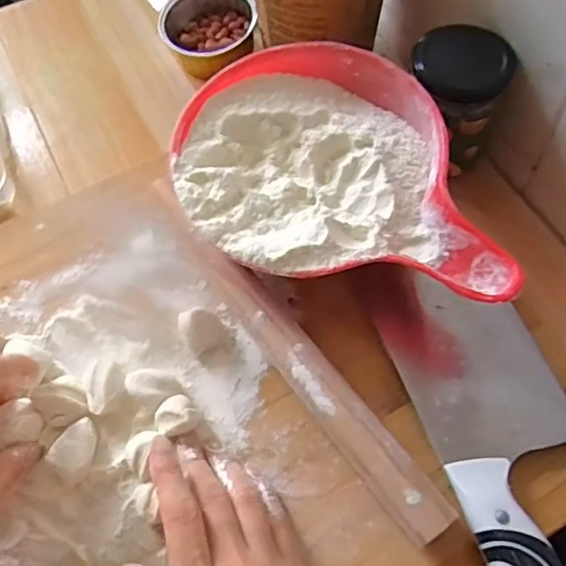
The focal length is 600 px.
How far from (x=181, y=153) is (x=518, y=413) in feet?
0.828

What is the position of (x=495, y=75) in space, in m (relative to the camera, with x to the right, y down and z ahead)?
(0.133, -0.130, 0.376)

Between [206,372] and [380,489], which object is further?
[206,372]

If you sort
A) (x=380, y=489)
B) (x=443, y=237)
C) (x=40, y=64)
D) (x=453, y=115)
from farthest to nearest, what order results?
1. (x=40, y=64)
2. (x=453, y=115)
3. (x=443, y=237)
4. (x=380, y=489)

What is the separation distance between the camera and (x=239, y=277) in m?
0.364

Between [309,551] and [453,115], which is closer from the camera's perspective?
[309,551]

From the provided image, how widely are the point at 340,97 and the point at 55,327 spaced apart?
244 millimetres

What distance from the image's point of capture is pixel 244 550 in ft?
0.951

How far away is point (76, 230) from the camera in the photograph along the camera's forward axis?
42.3 cm

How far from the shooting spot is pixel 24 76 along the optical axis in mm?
519

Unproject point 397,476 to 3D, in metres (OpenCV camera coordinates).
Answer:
(0.059, 0.100, 0.310)

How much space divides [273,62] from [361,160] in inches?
3.73

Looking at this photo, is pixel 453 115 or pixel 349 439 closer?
pixel 349 439

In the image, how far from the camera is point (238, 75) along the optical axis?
0.401 metres

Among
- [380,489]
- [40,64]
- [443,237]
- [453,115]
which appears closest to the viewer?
[380,489]

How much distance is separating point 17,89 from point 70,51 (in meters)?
0.060

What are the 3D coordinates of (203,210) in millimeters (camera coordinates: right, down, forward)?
(-47, -43, 354)

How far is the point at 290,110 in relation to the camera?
1.303 ft

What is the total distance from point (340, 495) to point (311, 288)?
0.129 m

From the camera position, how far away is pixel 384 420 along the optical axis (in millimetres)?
348

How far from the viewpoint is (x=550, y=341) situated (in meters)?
0.371

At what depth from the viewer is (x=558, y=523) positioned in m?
0.320

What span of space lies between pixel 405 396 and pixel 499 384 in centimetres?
5.5
